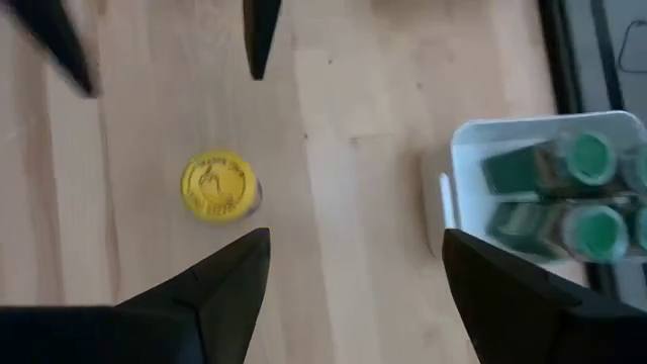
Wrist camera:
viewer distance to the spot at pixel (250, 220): 13in
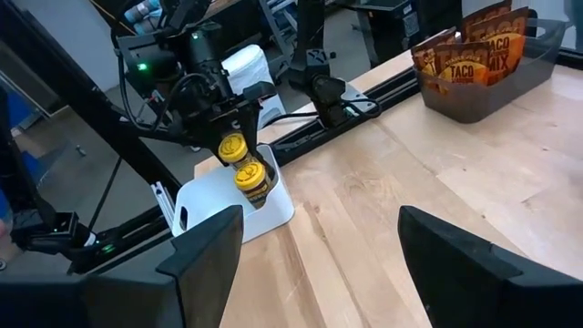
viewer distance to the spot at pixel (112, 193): 108in
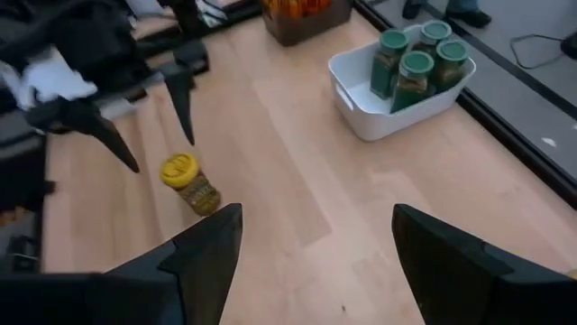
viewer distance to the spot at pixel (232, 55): 26in
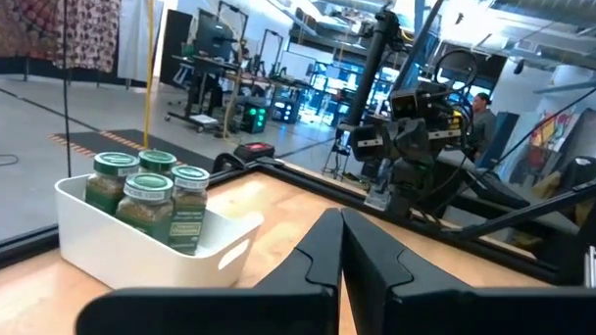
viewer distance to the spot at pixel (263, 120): 192in
